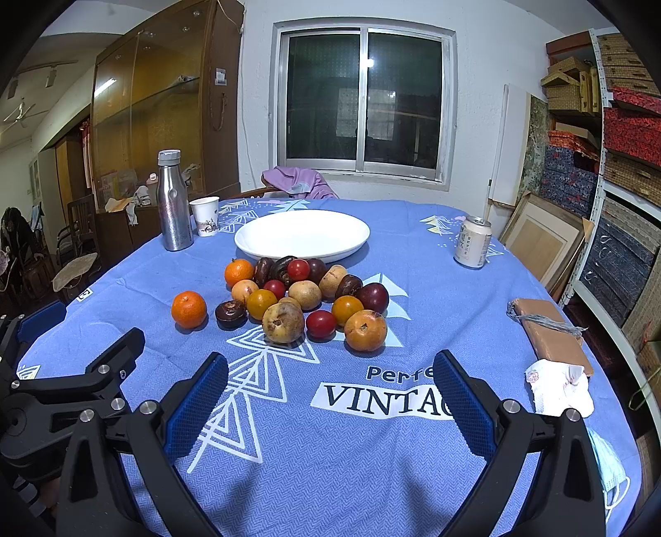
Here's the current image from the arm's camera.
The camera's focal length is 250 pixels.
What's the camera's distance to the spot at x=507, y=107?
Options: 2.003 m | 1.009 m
1.009 m
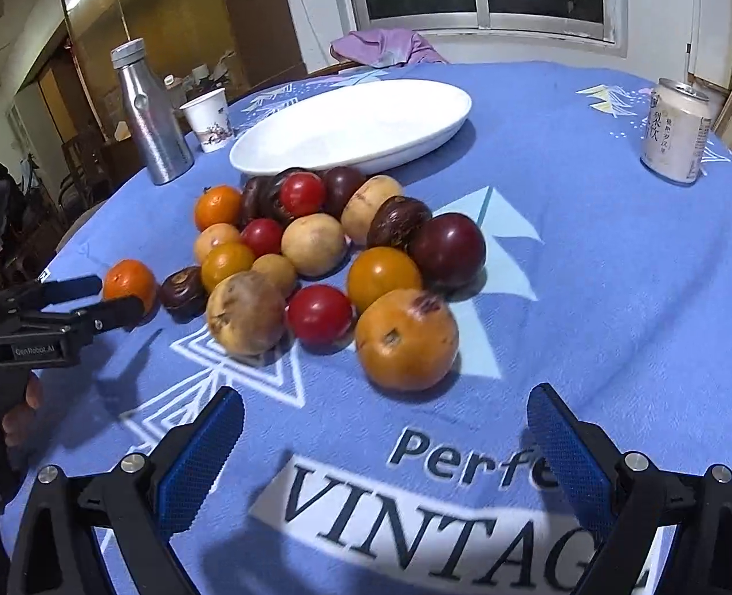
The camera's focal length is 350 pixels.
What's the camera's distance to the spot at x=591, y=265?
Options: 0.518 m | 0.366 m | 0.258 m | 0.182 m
0.182 m
